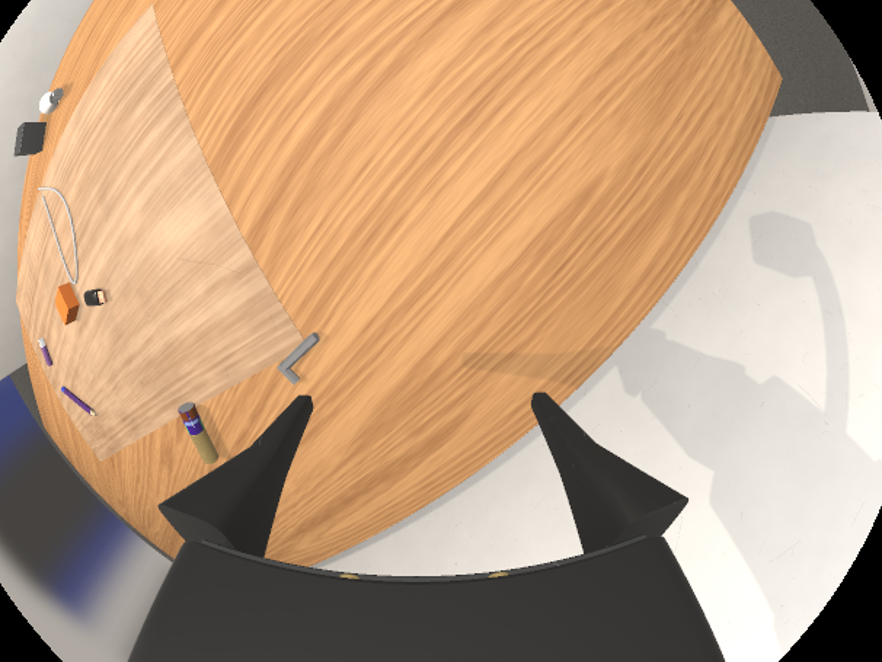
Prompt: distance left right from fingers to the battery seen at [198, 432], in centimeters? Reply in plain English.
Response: Taken left-right from the claw, the battery seen at [198, 432] is located 20.8 cm to the left.

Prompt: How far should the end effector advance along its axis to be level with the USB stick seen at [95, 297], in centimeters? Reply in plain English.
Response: Along the gripper's pointing direction, the USB stick seen at [95, 297] lies ahead of the fingertips by 6.7 cm.

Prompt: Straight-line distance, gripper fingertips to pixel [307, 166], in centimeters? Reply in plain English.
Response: Distance from the claw tips to pixel [307, 166] is estimated at 14.8 cm.

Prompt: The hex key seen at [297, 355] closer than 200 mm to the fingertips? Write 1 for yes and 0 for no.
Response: 1

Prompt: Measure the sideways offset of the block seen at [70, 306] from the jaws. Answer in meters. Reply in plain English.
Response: Taken left-right from the claw, the block seen at [70, 306] is located 0.402 m to the left.

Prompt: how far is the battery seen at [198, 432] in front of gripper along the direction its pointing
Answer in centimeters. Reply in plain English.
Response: To be level with the battery seen at [198, 432], the gripper must still advance 5.5 cm.

